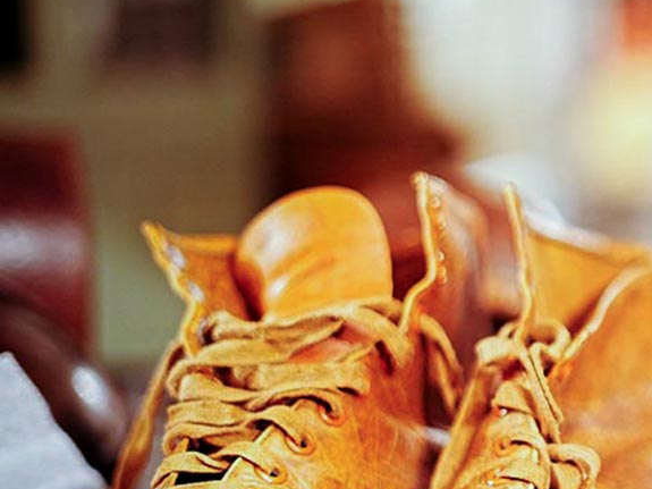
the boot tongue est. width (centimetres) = 5.3
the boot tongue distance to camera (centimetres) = 76.0
